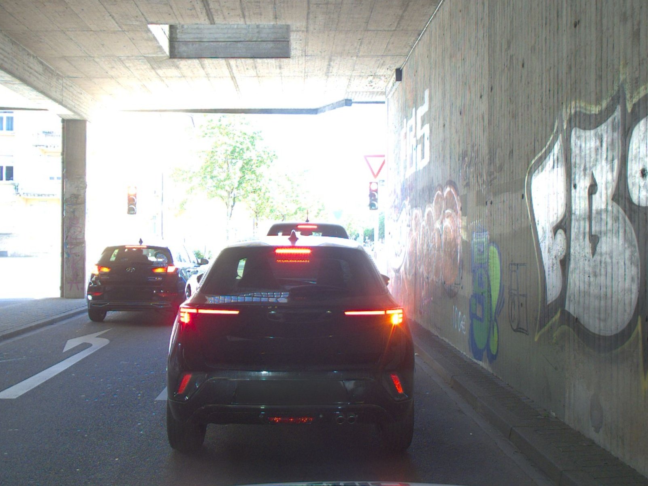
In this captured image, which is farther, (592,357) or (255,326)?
(592,357)

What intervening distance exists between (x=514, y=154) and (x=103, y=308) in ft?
25.4

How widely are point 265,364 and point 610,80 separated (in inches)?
121

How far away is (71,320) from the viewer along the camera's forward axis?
39.4ft

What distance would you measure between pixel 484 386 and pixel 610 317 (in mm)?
2246

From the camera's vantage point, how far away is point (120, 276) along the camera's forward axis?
37.5 ft

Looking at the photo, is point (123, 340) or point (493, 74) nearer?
point (493, 74)

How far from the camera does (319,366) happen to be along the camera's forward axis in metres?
4.35

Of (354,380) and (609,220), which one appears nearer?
(354,380)

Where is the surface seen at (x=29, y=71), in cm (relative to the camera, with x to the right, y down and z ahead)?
(-543, -301, 1202)

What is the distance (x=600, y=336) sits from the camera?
4.84m

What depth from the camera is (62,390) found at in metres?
6.63

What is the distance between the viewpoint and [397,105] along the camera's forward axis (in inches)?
566

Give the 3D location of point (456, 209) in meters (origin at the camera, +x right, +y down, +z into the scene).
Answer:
(1.84, -0.45, 9.09)

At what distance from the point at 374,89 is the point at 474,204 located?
7.93 m

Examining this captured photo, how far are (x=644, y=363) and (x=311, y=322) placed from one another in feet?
7.11

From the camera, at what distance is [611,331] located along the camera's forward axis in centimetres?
463

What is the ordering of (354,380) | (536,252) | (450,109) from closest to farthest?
(354,380), (536,252), (450,109)

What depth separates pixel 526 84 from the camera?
628cm

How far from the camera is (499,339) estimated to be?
7.10 m

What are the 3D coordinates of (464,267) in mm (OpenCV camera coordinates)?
(1850, 311, 8636)

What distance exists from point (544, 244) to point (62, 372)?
544 centimetres

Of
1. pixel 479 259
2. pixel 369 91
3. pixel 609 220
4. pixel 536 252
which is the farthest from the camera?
pixel 369 91
